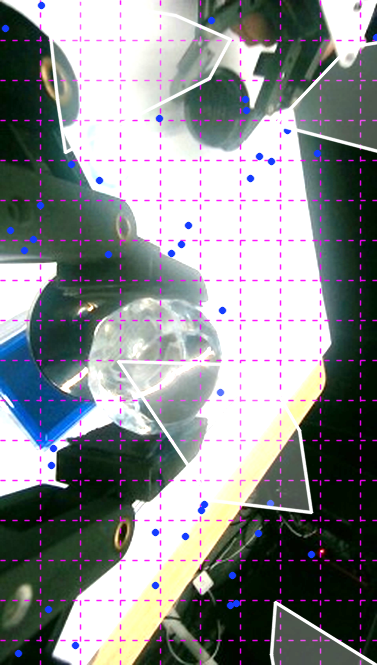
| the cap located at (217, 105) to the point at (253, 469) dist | 46.6 cm |
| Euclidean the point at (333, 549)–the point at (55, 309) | 203.0 cm |
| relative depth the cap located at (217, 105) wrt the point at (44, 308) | 16.6 cm |
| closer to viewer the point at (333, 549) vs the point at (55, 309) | the point at (55, 309) |
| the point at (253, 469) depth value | 51.5 cm |
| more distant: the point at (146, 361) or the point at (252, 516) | the point at (252, 516) |
